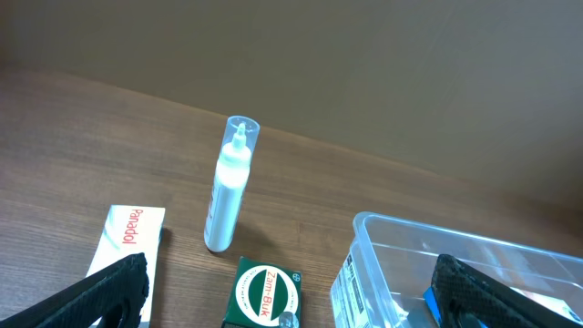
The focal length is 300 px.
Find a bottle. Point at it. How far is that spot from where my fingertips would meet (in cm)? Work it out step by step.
Where the fingertips would meet: pixel (289, 269), depth ~ 9.5 cm
Bottle: pixel (241, 131), depth ~ 25.6 cm
Forward = object depth - fingertip depth = 25.6 - 9.5 = 16.1 cm
Right of the fingertips ~ -4.3 cm
Down from the fingertips ~ -6.2 cm
Straight-line distance = sqrt(forward**2 + right**2 + down**2) = sqrt(16.1**2 + (-4.3)**2 + (-6.2)**2) = 17.8 cm
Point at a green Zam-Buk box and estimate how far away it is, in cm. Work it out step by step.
Position in the image: (266, 292)
Opposite edges: (231, 292), (300, 310)
Size in the image = sqrt((300 - 231)**2 + (310 - 292)**2) = 71 px
Actual size ~ 6.0 cm
Depth = focal length * actual size / size in the image = 300 * 6.0 / 71 = 25.4 cm
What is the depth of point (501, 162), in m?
0.68
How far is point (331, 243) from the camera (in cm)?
37.4
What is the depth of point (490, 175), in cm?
70.3
